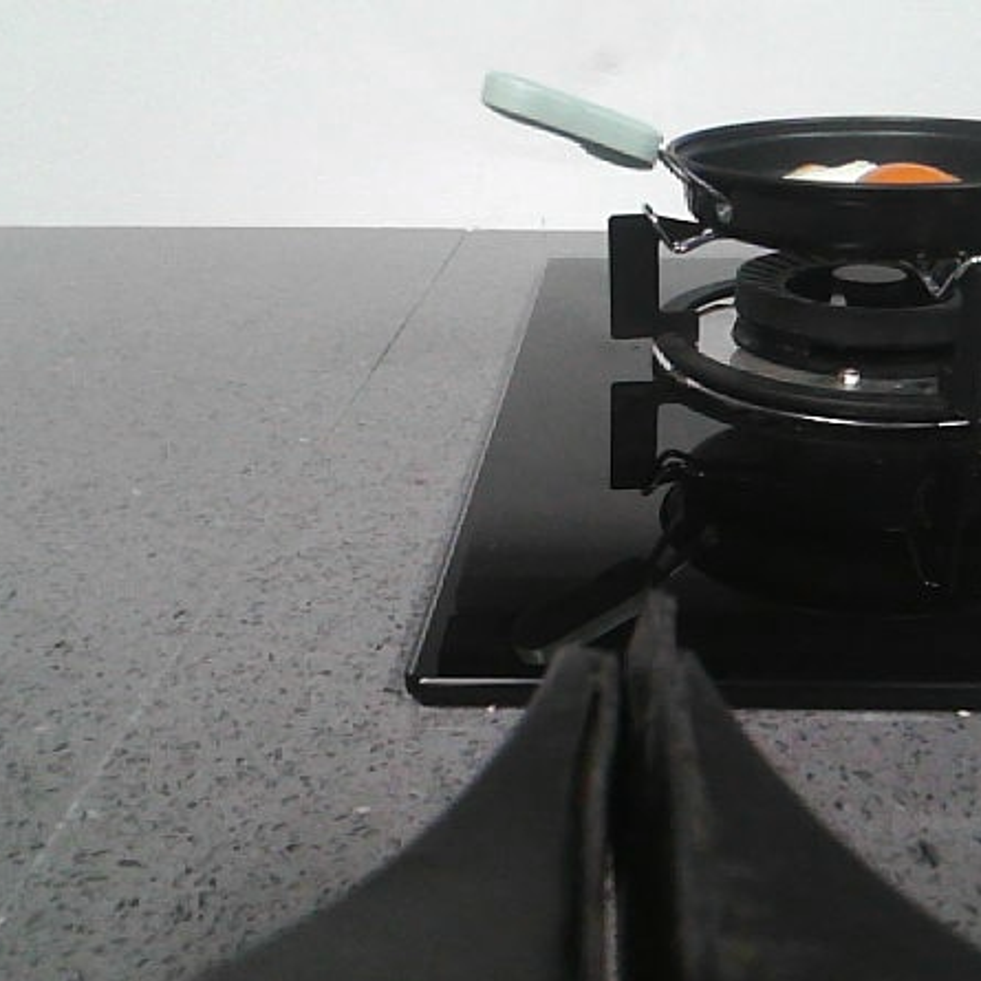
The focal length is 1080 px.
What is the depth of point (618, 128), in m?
0.353
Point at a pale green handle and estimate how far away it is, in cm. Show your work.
Location: (607, 133)
Edge pixels: (482, 86), (658, 152)
Span in pixels = sqrt((658 - 482)^2 + (152 - 86)^2) = 188 px
True span: about 6.1 cm
Depth = focal length * true span / span in pixels = 1080 * 6.1 / 188 = 35.0 cm
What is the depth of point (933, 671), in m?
0.256
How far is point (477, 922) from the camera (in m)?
0.065
